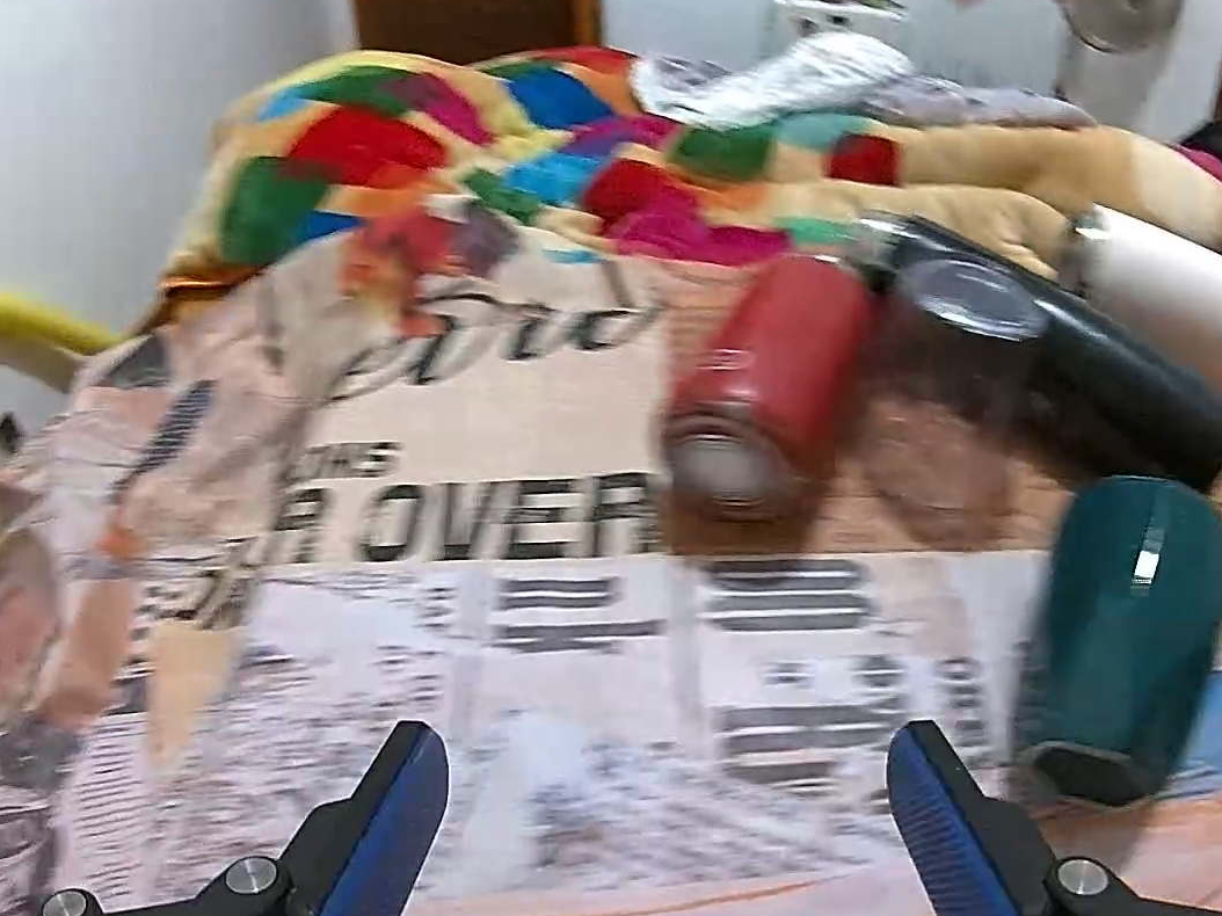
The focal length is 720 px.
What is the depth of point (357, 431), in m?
0.31
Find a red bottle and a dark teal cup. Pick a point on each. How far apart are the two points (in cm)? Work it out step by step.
Red bottle: pixel (747, 430), depth ~ 22.5 cm
Dark teal cup: pixel (1146, 561), depth ~ 17.2 cm
Gap in the image plane ~ 11.9 cm
Depth gap = 22.5 - 17.2 = 5.3 cm
Distance = sqrt(gap in the image plane**2 + depth gap**2) = sqrt(11.9**2 + 5.3**2) = 13.0 cm
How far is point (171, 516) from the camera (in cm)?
38.5
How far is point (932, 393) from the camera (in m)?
0.24
